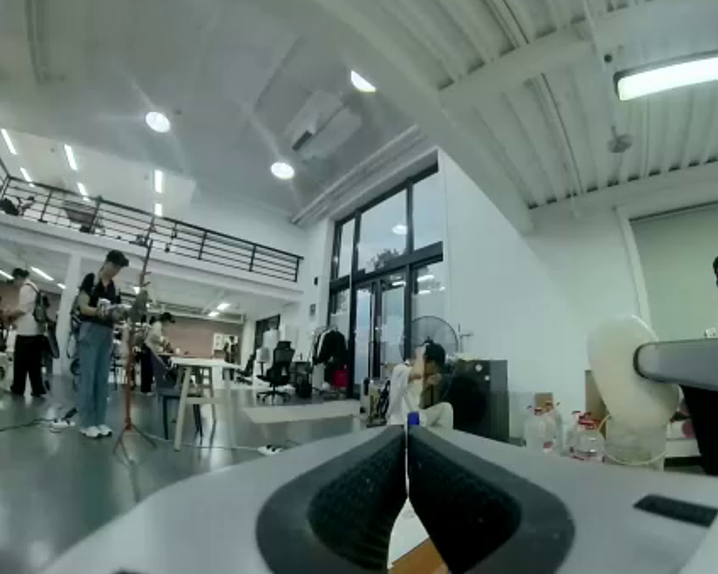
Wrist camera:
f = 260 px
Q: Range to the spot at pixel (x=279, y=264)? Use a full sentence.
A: The estimated depth of the spot at pixel (x=279, y=264) from the camera is 6.51 m.
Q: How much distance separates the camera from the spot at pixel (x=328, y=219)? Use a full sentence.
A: The spot at pixel (x=328, y=219) lies at roughly 6.52 m from the camera.
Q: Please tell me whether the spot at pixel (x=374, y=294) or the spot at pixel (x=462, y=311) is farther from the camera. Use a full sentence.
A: Of the spot at pixel (x=374, y=294) and the spot at pixel (x=462, y=311), the one sitting further away is the spot at pixel (x=374, y=294).
